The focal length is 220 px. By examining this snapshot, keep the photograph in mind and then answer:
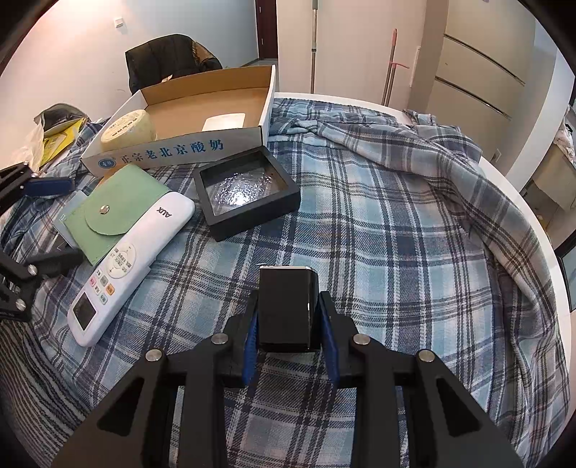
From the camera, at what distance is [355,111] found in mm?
256

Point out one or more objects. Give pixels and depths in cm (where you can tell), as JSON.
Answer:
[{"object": "chair", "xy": [168, 59]}, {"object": "cardboard box", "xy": [187, 151], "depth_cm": 18.5}, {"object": "black frame box", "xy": [246, 192], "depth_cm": 17.6}, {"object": "plaid cloth", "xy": [395, 233], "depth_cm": 15.3}, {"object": "small black box", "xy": [286, 306], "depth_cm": 9.7}, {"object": "round yellow tin", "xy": [126, 129], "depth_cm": 17.0}]

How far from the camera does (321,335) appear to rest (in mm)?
98

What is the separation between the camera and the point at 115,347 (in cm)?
10.4

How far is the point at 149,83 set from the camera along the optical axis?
92.7 cm

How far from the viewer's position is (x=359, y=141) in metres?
0.209

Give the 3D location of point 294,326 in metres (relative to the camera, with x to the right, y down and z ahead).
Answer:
(0.003, 0.038, 0.093)

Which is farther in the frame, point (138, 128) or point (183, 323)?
point (138, 128)

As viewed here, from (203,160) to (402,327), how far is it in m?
0.219

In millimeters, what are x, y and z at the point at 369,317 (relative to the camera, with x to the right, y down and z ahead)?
(49, 46, 120)

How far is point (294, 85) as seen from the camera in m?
1.321

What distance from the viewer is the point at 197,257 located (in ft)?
0.470

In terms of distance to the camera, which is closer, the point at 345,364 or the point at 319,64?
the point at 345,364

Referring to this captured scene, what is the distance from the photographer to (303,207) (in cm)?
16.7

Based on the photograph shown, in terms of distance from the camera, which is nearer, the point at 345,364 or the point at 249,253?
the point at 345,364

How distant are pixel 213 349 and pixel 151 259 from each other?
0.092 m

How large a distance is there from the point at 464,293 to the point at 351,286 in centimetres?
9.4

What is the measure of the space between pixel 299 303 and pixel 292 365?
41 millimetres
